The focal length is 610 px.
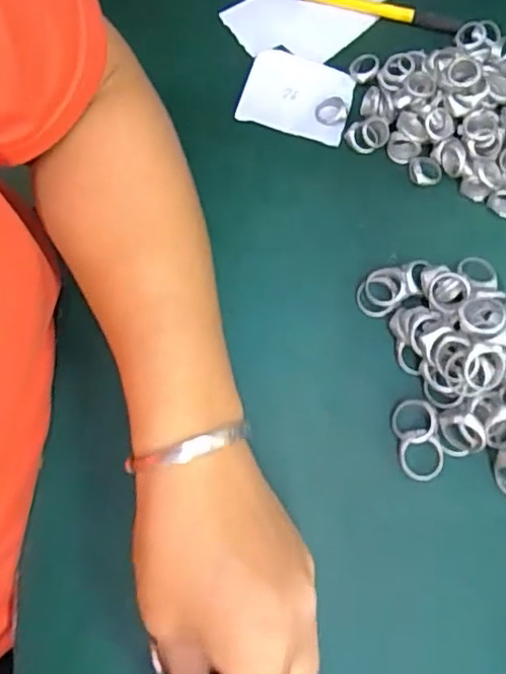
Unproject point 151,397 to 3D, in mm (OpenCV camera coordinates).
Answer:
(-42, 23, 267)

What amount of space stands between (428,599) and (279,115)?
0.944ft

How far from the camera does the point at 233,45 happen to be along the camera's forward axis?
16.25 inches

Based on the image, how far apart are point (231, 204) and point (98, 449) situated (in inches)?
6.38

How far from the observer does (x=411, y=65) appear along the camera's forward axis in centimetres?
37.5

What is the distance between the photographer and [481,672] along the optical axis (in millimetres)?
327

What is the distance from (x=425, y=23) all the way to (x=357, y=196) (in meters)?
0.149

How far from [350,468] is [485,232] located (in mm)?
163

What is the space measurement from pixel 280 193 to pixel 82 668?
26.6 cm

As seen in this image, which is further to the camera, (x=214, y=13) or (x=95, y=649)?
(x=214, y=13)

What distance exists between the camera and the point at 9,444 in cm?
29.2

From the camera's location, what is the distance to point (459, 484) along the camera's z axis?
0.337 metres

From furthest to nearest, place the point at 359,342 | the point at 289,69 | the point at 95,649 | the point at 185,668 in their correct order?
the point at 289,69, the point at 359,342, the point at 95,649, the point at 185,668

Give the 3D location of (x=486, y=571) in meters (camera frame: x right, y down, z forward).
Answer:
(0.116, 0.110, 0.335)

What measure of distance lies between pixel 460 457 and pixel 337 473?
6.5cm

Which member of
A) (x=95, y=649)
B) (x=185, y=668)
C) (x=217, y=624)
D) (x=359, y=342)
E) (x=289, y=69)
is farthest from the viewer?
(x=289, y=69)

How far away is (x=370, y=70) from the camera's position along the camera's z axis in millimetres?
389

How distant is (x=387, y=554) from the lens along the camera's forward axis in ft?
1.107

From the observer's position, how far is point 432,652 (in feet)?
1.083

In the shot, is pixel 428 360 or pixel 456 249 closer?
pixel 428 360

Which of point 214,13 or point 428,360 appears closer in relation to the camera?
point 428,360

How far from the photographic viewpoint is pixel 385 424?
34.4cm

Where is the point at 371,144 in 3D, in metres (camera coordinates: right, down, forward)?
(0.078, -0.127, 0.381)
